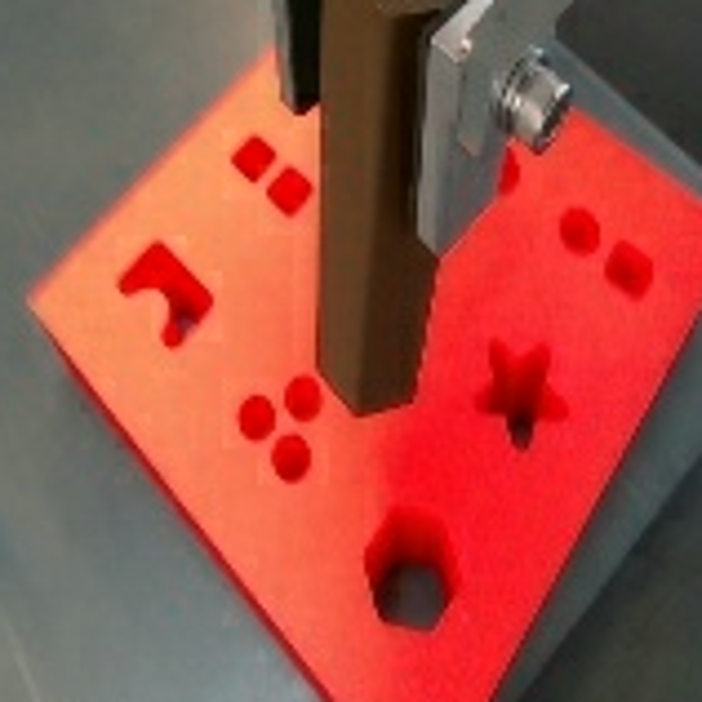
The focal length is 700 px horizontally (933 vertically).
Operator: In terms of distance from the camera, does the surface at [326, 77] exceed the surface at [299, 602]?
Robot: no
Operator: In terms of distance from the camera, does the surface at [104, 482] exceed the surface at [228, 513]?
Robot: yes
Operator: In terms of distance from the camera, does the surface at [686, 650] exceed the surface at [624, 304]?
Robot: no
Operator: What depth does the camera see the surface at [633, 548] at?
Robot: about 306 mm
Operator: Find the distance between the surface at [326, 77] and the surface at [624, 304].
Robot: about 206 mm
Operator: If you stretched a string from the surface at [104, 482] straight to the surface at [228, 513], how long would it be?
Robot: about 93 mm
